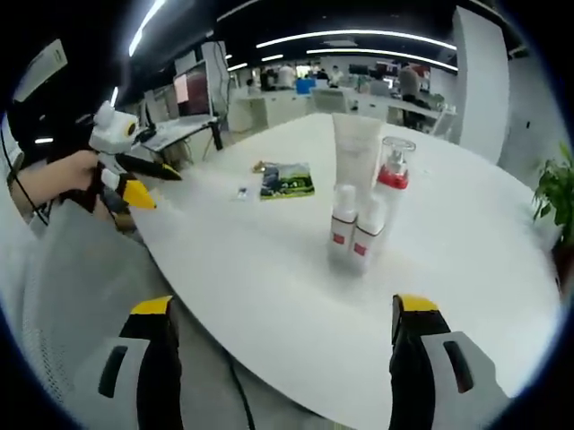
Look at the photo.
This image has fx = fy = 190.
camera-nearest of the desk near (268,269) and the bottles near (367,227) ... the bottles
camera-nearest of the surface at (216,203) and the surface at (334,75) ... the surface at (216,203)
camera-nearest of the surface at (312,368) and the surface at (199,65) ... the surface at (312,368)
camera-nearest of the surface at (382,201) and the surface at (266,196) ... the surface at (382,201)
the surface at (199,65) to the bottles near (367,227) straight line ... 74.9 centimeters
